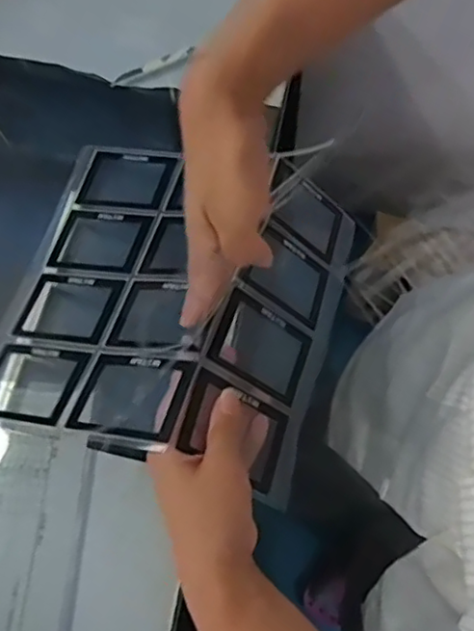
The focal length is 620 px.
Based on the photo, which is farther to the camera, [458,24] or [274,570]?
[274,570]

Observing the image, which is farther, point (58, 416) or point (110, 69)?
point (110, 69)

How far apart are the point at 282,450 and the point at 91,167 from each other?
326mm

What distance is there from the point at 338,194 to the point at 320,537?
0.66m

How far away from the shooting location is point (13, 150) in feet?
2.06

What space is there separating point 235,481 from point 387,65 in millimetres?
724

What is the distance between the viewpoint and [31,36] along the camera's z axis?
0.92 meters

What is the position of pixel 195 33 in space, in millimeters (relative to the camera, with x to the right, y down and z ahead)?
(-67, -449, 953)

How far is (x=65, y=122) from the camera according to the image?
2.093 feet

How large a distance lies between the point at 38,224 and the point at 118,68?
1.572 feet

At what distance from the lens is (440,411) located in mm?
413

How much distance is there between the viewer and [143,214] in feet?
1.81

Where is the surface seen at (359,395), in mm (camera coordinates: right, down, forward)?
(121, 78, 609)

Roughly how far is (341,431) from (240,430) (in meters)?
0.23

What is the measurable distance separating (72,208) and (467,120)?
0.67 metres

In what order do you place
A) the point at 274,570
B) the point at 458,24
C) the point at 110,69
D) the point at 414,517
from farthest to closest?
1. the point at 274,570
2. the point at 110,69
3. the point at 458,24
4. the point at 414,517

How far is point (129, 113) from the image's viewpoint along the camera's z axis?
2.094ft

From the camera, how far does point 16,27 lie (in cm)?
90.4

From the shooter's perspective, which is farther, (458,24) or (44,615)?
(458,24)

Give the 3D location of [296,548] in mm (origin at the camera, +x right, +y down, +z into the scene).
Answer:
(115, 442, 1216)

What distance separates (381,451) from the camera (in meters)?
0.53

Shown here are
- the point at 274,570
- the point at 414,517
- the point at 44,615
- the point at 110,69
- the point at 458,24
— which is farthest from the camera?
the point at 274,570

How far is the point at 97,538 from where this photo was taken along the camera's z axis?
498 mm
